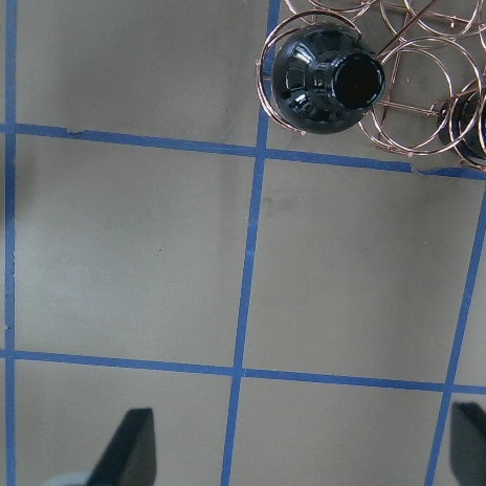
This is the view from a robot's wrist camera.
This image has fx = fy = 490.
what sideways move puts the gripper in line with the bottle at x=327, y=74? 0.8 inches to the right
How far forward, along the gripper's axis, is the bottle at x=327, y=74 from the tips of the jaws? 3.7 inches
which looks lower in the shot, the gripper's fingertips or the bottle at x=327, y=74 the gripper's fingertips
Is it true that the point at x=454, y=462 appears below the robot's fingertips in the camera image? yes
